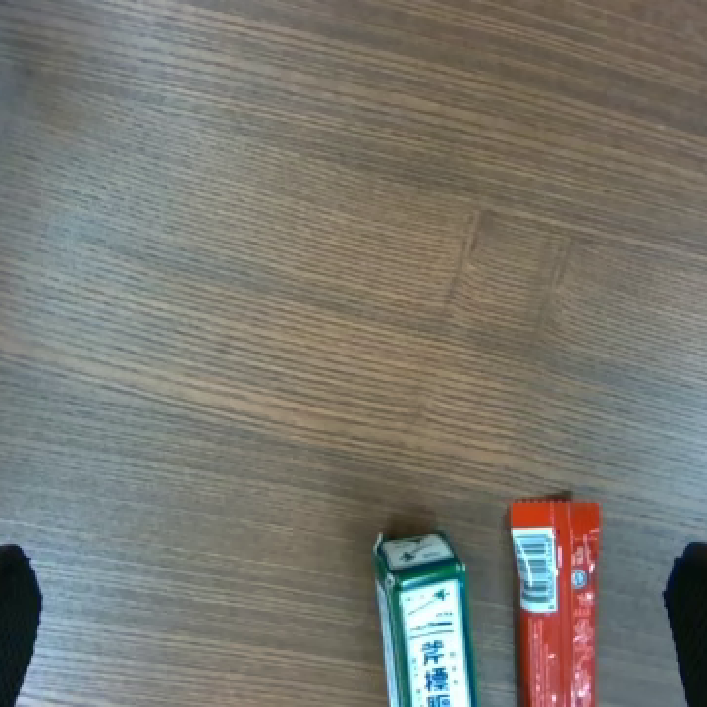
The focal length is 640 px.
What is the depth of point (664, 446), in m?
0.256
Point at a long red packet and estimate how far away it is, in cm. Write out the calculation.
Position in the image: (554, 527)
Edges: (521, 602), (596, 602)
Span in pixels = 596 - 521 = 75 px
Actual span ≈ 3.0 cm
Depth = focal length × actual span / span in pixels = 640 × 3.0 / 75 = 25.6 cm
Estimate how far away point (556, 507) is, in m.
0.248
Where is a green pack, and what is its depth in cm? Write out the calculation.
Position in the image: (419, 568)
Edges: (382, 625), (468, 617)
Span in pixels = √((468 - 382)² + (625 - 617)²) = 86 px
Actual span ≈ 3.1 cm
Depth = focal length × actual span / span in pixels = 640 × 3.1 / 86 = 23.1 cm
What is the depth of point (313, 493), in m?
0.242
